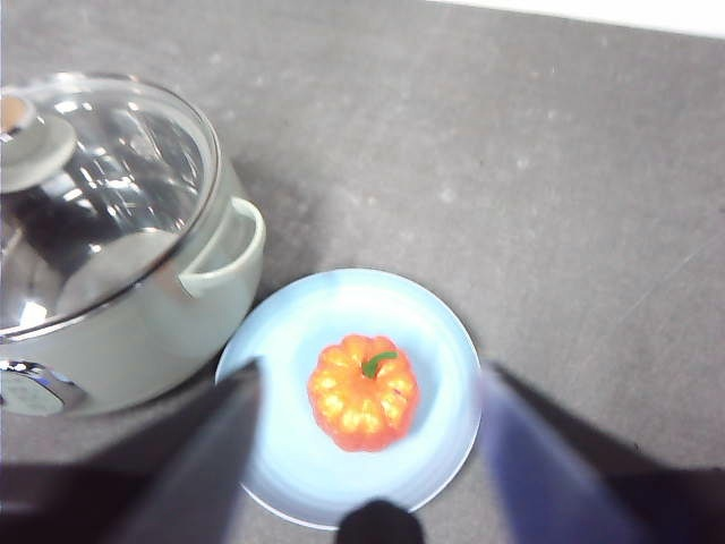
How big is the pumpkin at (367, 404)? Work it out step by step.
Real size ≈ 7.9 cm
Opposite edges: (345, 337), (382, 448)
Size in pixels = √((382 - 345)² + (448 - 337)²) = 117 px
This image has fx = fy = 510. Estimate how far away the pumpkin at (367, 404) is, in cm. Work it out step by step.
Depth = focal length · real size / size in pixels = 510 · 7.9 / 117 = 34.4 cm
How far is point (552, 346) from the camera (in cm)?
41.1
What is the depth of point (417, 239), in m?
0.478
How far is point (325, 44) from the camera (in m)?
0.660
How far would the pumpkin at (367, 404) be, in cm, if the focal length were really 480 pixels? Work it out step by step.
Depth = focal length · real size / size in pixels = 480 · 7.9 / 117 = 32.4 cm
